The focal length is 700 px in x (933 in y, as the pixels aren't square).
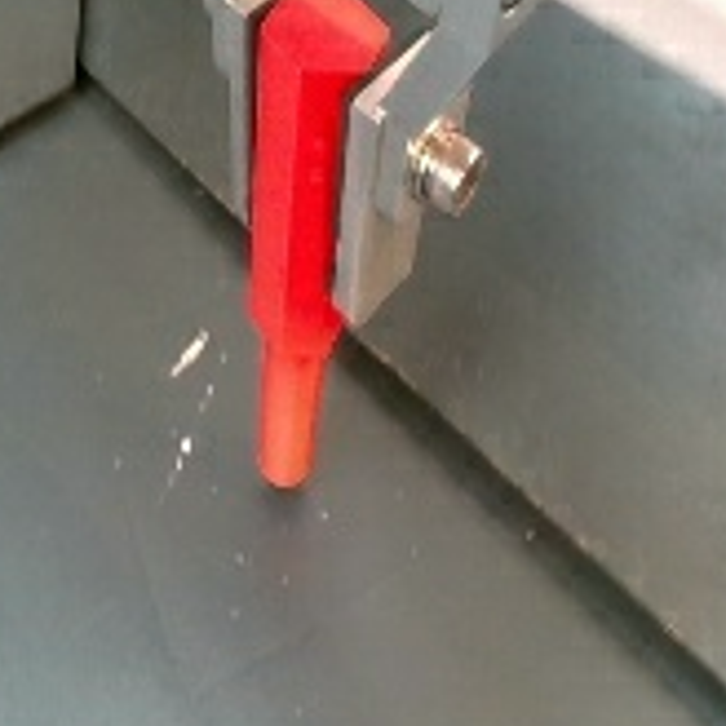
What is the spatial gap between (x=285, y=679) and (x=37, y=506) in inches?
3.13

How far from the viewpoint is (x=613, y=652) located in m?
0.189

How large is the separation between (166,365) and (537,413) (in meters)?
0.113

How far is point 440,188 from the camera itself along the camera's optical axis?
0.392 feet

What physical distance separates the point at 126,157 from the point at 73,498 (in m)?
0.121

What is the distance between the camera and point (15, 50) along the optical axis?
0.266 m

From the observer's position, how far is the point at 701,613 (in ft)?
0.589

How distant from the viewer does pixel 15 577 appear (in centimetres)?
17.6

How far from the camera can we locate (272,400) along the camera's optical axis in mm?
178

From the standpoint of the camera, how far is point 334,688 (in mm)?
174

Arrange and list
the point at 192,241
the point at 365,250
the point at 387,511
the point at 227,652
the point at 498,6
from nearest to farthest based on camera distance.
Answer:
1. the point at 498,6
2. the point at 365,250
3. the point at 227,652
4. the point at 387,511
5. the point at 192,241

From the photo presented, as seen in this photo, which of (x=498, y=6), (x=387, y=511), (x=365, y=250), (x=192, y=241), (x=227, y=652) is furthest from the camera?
(x=192, y=241)

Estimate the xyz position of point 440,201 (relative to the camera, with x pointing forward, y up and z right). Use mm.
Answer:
(121, 21, 13)

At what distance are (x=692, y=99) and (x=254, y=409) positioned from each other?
13.6 centimetres

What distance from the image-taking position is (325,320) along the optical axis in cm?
15.5

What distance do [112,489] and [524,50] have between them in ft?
0.501

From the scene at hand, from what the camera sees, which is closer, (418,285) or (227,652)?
(227,652)

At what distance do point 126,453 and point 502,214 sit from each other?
12.2cm

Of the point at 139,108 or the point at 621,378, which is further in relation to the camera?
the point at 139,108

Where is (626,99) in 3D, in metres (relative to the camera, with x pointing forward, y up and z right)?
(0.196, 0.053, 0.070)

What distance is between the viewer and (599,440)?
192mm

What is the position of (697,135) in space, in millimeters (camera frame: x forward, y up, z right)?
(189, 44, 85)
